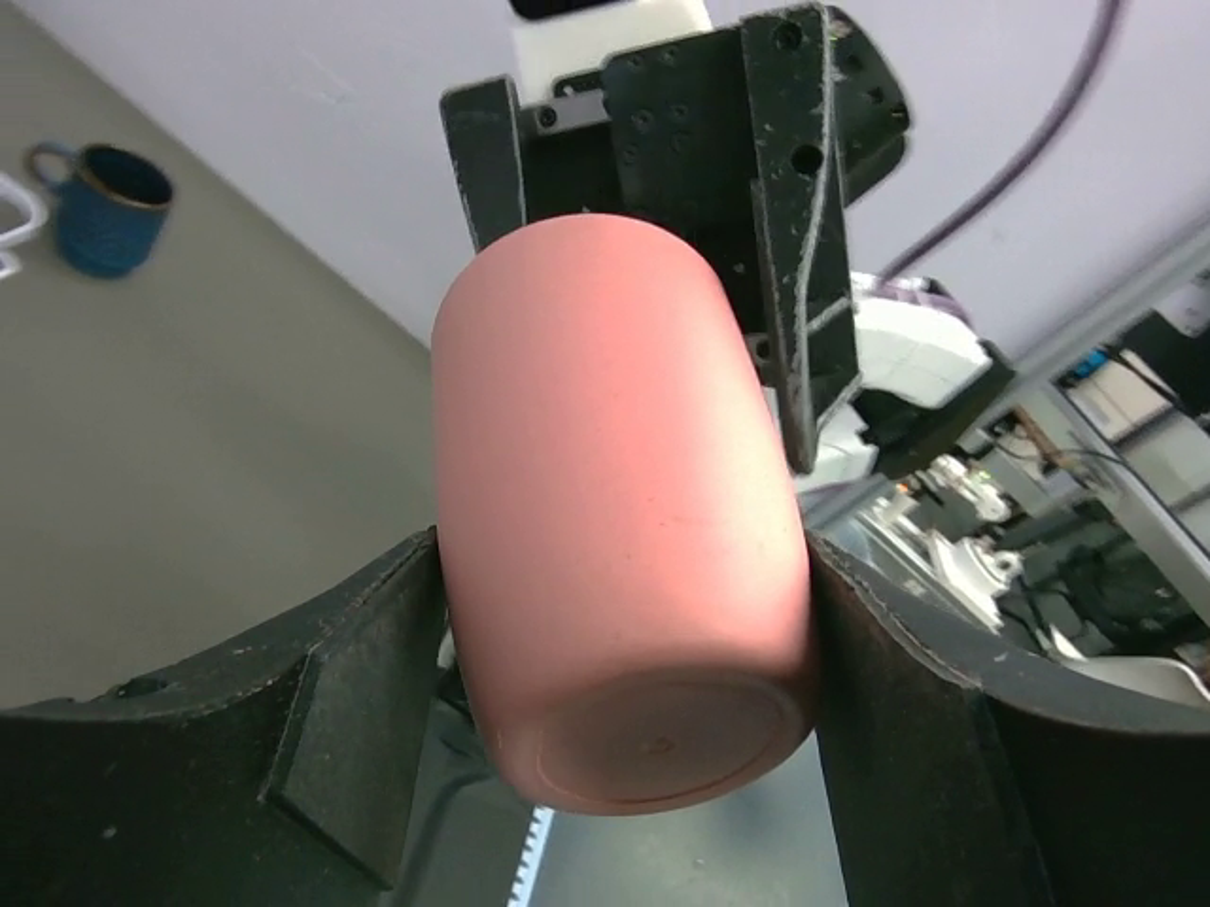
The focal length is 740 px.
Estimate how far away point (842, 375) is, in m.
0.209
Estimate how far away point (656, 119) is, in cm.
20.9
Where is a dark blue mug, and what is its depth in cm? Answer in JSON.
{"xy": [116, 197], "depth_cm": 50.5}
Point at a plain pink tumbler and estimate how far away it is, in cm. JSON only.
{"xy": [619, 530], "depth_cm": 11.0}
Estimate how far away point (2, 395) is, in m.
0.446
